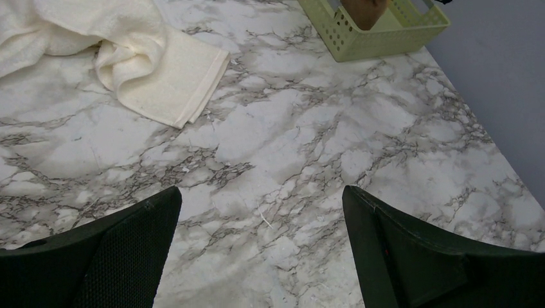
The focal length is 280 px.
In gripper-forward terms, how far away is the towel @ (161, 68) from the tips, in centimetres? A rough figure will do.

27

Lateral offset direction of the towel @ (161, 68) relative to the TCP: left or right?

left

